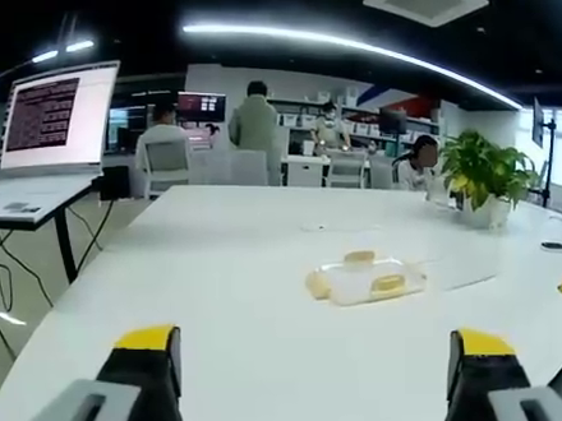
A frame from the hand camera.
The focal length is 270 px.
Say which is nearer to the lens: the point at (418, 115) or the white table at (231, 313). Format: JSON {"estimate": "white table at (231, 313)"}
